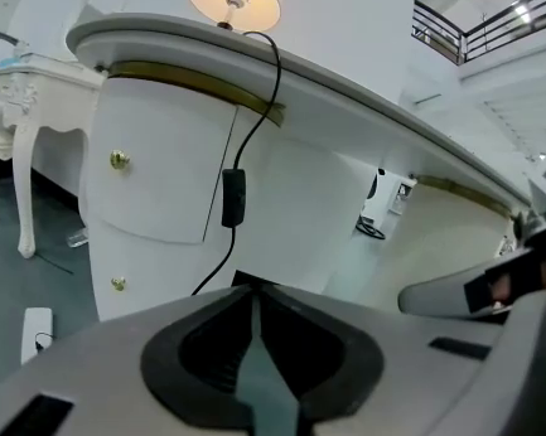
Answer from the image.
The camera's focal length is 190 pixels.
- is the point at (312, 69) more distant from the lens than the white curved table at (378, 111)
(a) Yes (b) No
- b
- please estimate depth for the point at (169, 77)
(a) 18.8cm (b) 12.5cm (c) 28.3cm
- a
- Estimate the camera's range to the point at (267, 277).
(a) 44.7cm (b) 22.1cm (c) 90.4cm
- c
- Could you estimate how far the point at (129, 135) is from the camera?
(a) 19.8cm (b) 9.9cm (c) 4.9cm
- a
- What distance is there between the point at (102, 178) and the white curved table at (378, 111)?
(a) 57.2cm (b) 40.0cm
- b
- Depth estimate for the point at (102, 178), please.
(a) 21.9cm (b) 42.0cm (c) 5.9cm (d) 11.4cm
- a
